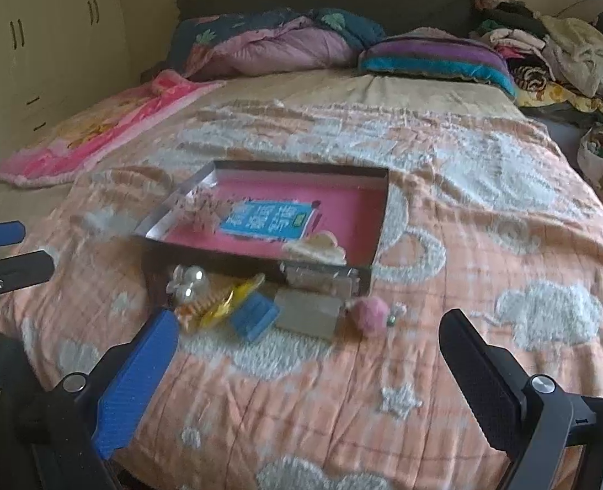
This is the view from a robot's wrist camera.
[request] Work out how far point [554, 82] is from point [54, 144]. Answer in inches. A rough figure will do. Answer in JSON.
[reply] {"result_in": 85}
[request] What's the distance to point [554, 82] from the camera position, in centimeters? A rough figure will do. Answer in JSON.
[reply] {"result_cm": 116}
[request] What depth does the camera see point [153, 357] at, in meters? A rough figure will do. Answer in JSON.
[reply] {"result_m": 0.10}
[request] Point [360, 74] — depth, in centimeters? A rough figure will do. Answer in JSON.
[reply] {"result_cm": 122}
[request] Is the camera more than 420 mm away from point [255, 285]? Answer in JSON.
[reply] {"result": false}
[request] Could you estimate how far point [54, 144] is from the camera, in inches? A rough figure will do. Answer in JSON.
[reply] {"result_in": 36}
